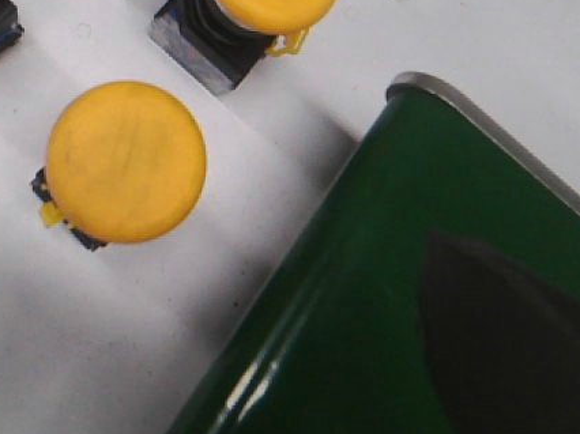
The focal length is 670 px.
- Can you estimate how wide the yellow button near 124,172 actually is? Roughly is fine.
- 4 cm
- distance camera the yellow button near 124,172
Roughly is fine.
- 16 cm
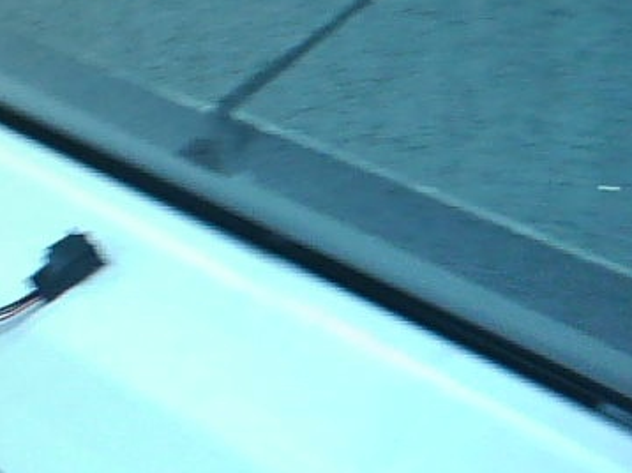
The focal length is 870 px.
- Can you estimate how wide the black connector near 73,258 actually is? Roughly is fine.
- 2 cm
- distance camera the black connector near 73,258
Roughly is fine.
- 43 cm
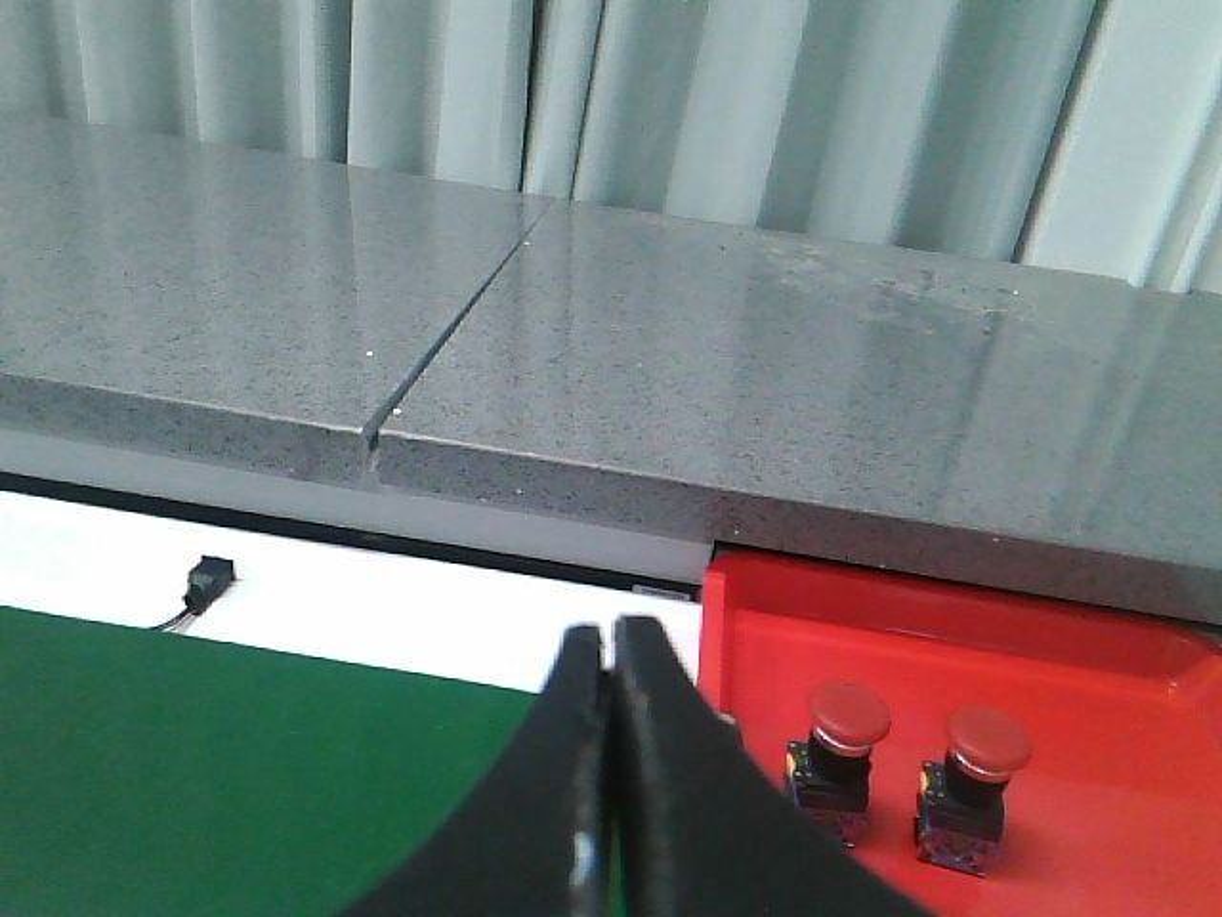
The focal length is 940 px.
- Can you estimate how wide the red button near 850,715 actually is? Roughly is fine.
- 4 cm
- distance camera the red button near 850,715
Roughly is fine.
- 44 cm
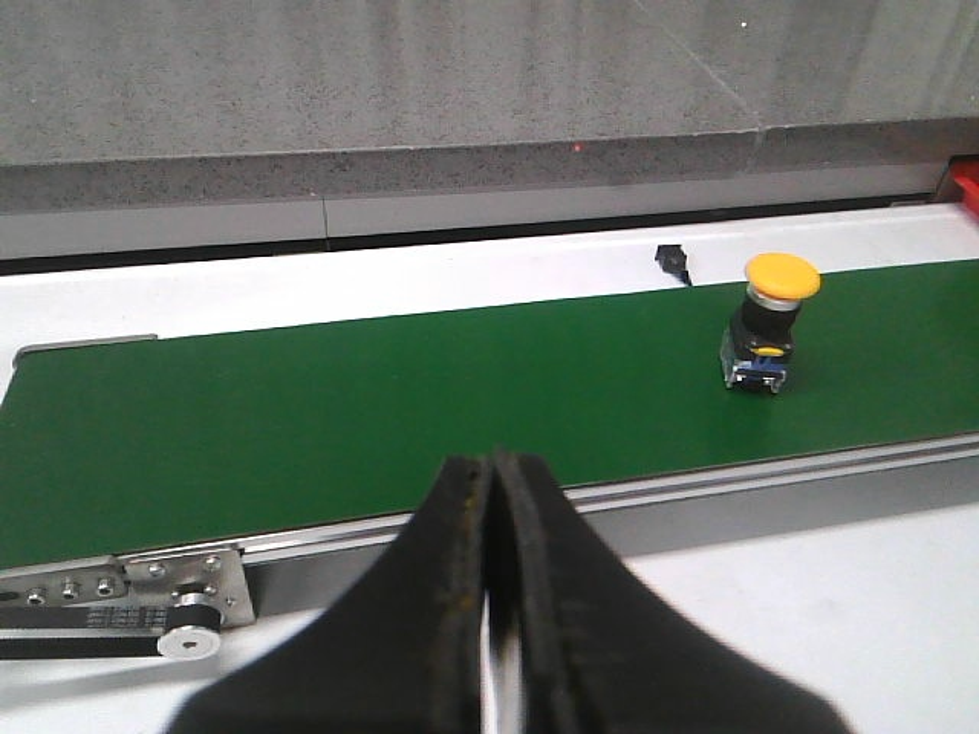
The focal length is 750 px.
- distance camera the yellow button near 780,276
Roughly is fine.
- 40 cm
